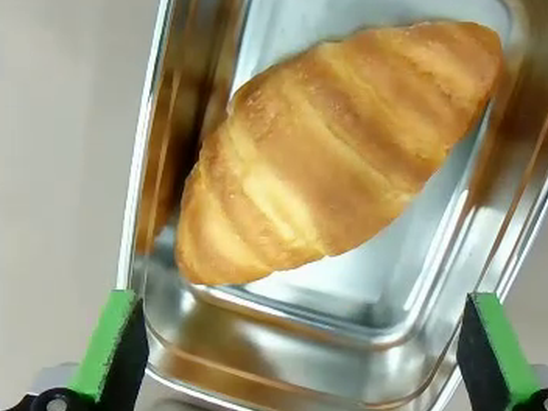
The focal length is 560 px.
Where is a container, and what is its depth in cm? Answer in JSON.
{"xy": [337, 347], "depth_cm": 23.3}
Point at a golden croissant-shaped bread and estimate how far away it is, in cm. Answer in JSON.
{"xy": [326, 145], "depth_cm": 17.4}
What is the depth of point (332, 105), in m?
0.176
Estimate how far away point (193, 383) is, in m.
0.203
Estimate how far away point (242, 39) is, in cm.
20.9
